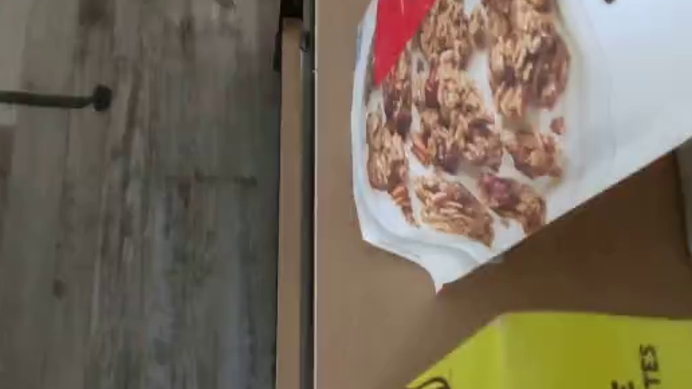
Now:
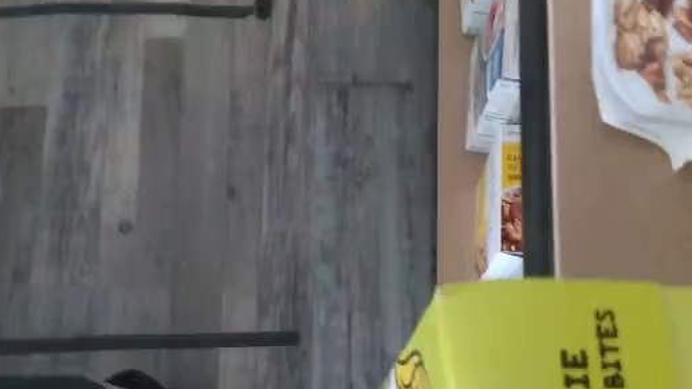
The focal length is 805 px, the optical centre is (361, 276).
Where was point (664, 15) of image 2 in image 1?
[404, 138]
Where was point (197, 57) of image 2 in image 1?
[28, 146]
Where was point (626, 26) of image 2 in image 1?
[376, 146]
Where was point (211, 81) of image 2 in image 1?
[41, 171]
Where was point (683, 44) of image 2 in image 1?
[420, 169]
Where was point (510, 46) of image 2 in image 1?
hidden
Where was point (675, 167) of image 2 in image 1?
[437, 287]
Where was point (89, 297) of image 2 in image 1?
out of view
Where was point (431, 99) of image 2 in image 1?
[274, 196]
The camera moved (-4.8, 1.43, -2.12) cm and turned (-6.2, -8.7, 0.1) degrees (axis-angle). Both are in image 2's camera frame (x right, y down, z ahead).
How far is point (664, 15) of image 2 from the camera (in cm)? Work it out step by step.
Match in image 1: (404, 138)
Lens distortion: small
Corrected for the turn = (404, 138) rotated by (6.2, 8.7, -0.1) degrees = (531, 42)
Disparity in x = 531 - 664 = -133 px
Pixels from centre = 531 - 361 = 170 px
Depth = (focal length · move right - pixels from centre · move ahead) / disparity = (805 · (-4.8) - 170 · (-2.12)) / (-133) = (-3864 - (-360.4)) / (-133) = -3503.6 / (-133) = 26.3 cm
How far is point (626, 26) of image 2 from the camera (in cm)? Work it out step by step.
Match in image 1: (376, 146)
Lens distortion: small
Corrected for the turn = (376, 146) rotated by (6.2, 8.7, -0.1) degrees = (501, 52)
Disparity in x = 501 - 626 = -125 px
Pixels from centre = 501 - 361 = 140 px
Depth = (focal length · move right - pixels from centre · move ahead) / disparity = (805 · (-4.8) - 140 · (-2.12)) / (-125) = (-3864 - (-296.8)) / (-125) = -3567.2 / (-125) = 28.5 cm
